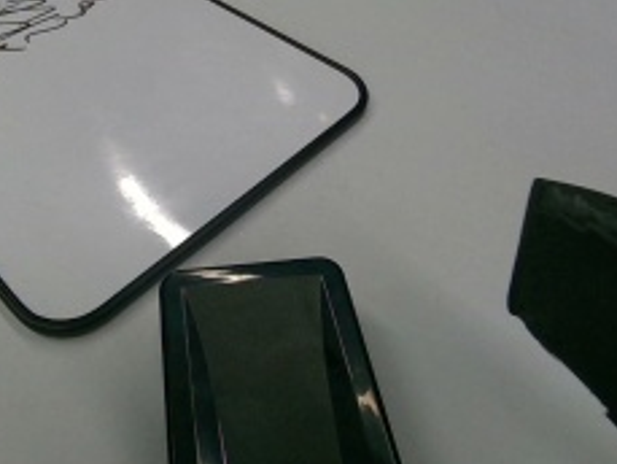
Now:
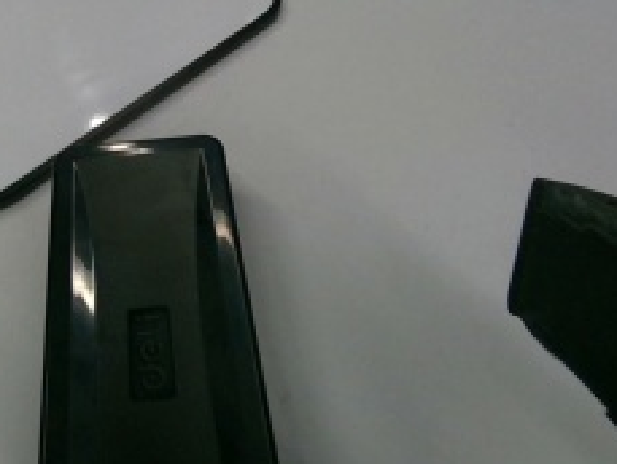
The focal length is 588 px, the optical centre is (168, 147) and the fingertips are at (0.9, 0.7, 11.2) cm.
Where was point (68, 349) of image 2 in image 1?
out of view
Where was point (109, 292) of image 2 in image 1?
[237, 447]
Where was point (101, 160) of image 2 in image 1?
[210, 288]
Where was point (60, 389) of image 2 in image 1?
out of view
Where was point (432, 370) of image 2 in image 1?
out of view
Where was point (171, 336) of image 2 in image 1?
out of view
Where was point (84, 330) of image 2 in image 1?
out of view
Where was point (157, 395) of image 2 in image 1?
out of view
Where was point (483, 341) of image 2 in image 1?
out of view
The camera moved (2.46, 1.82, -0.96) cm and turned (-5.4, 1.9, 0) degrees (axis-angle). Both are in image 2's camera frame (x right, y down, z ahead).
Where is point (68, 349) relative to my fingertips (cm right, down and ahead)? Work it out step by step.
In image 1: out of view, so can't triangulate
Depth ≈ 13.2 cm
Right of the camera = (x − centre x) × depth / focal length = (68 − 168) × 13.2 / 588 = -2.2 cm
Down from the camera = (y − centre y) × depth / focal length = (349 − 147) × 13.2 / 588 = 4.5 cm
Offset = (right, down, depth) − fingertips = (-2.2, 4.5, 13.2) − (0.9, 0.7, 11.2) = (-3.1, 3.8, 2.0) cm
Between the fingers? no
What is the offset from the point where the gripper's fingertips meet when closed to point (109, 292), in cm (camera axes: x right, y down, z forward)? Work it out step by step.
In image 1: (237, 447)
Lens distortion: small
Corrected for the turn = (237, 447) rotated by (5.4, -1.9, 0) degrees = (215, 379)
Parallax in x = 215 − 109 = 106 px
Pixels from centre = 215 − 168 = 47 px
Depth = (focal length × move right − pixels from centre × move ahead) / parallax = (588 × 2.46 − 47 × (-0.96)) / 106 = (1446.48 − (-45.12)) / 106 = 1491.6 / 106 = 14.1 cm
Right of the camera = (x − centre x) × depth / focal length = (109 − 168) × 14.1 / 588 = -1.4 cm
Down from the camera = (y − centre y) × depth / focal length = (292 − 147) × 14.1 / 588 = 3.5 cm
Offset = (right, down, depth) − fingertips = (-1.4, 3.5, 14.1) − (0.9, 0.7, 11.2) = (-2.3, 2.8, 2.9) cm
Between the fingers? no
